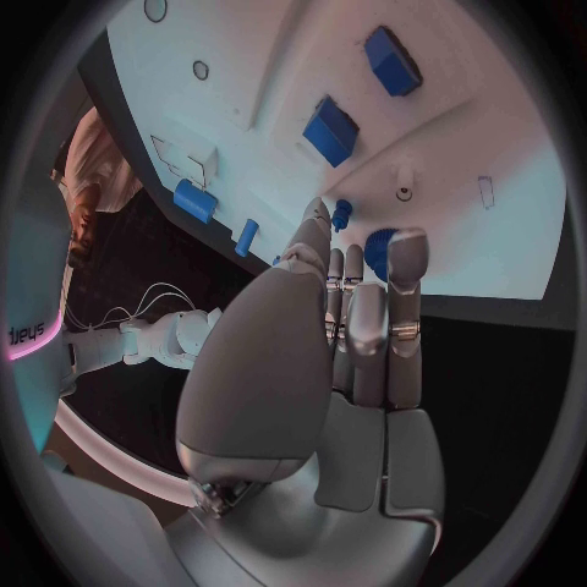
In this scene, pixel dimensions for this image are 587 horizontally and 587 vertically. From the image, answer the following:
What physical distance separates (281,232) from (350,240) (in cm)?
8.2

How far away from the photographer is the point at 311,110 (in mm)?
64

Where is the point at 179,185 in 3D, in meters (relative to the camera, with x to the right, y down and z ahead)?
(-0.162, -0.120, 0.176)

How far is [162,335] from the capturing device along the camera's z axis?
306 mm

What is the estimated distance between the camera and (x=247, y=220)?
18.8 cm

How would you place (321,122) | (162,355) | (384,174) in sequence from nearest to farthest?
(321,122) < (384,174) < (162,355)

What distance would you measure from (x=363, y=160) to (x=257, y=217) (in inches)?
5.34

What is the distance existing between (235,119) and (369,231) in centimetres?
12.6

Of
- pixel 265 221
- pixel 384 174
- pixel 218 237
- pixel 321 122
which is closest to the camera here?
pixel 321 122

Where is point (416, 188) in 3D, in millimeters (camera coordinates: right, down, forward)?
(72, -50, 76)

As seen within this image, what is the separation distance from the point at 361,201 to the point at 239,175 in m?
0.12

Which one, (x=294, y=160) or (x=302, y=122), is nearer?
(x=302, y=122)

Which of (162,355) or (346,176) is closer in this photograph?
(346,176)

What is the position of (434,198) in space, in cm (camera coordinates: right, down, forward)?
(8.4, -4.6, 7.3)

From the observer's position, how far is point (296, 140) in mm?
84

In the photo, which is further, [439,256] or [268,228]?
[268,228]

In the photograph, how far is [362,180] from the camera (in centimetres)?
9.4

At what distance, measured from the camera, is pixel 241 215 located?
0.648ft

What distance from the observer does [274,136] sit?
3.44 inches

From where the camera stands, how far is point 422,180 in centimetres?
6.9

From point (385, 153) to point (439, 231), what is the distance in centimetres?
6.3

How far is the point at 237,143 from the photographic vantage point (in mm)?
108

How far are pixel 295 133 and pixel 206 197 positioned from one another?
0.558 ft
